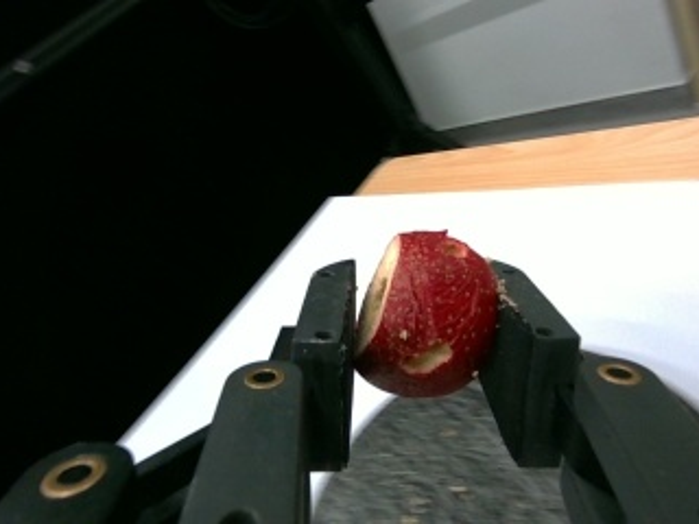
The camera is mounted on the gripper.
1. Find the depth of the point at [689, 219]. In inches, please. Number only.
10.4
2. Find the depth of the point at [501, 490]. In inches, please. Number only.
8.5
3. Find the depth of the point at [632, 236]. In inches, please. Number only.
11.1
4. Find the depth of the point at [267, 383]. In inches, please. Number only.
2.7
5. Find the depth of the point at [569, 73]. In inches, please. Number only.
61.5
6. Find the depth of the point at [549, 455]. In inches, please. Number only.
3.0
